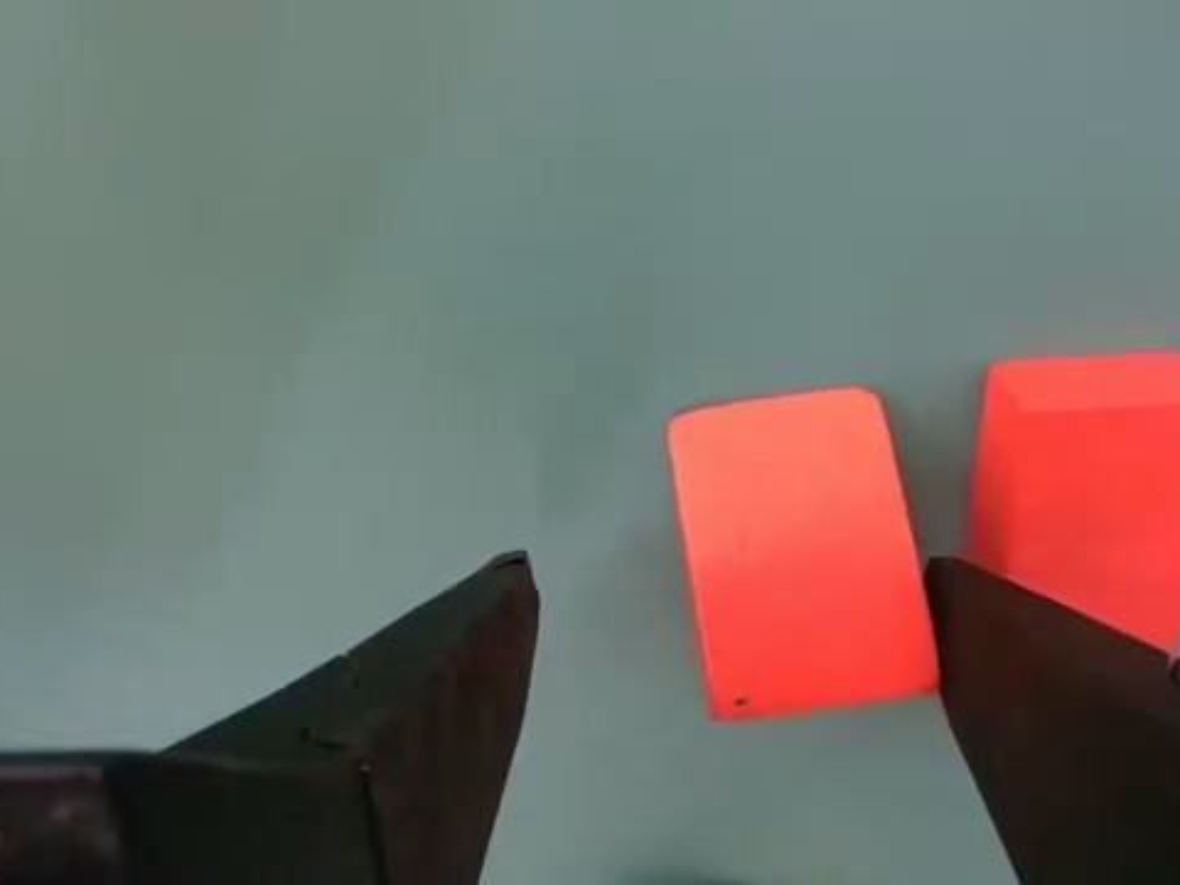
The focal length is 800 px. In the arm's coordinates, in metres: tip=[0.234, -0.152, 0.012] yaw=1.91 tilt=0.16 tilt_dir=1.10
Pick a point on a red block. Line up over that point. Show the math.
Red block: pixel (805, 566)
Going straight down, the gripper lands at: (734, 588)
Error right in the image ≈ 0.006 m
Error up in the image ≈ 0.009 m
Image right, in the arm's axes = (cos(yaw), sin(yaw)) = (cos(1.91), sin(1.91)) = (-0.333, 0.943)
Image up, in the arm's axes = (-sin(yaw), cos(yaw)) = (-0.943, -0.333)
Move = error right × image right + error up × image up = 0.006 × (-0.333, 0.943) + 0.009 × (-0.943, -0.333) = (-0.010, 0.003) m
Goal = tip + move = (0.234, -0.152) + (-0.010, 0.003) = (0.224, -0.149) m
Length of the move = √((-0.010)² + 0.003²) = 0.010 m
Lined up to begin with (within 0.02 m)? 0.010 < 0.02, so yes
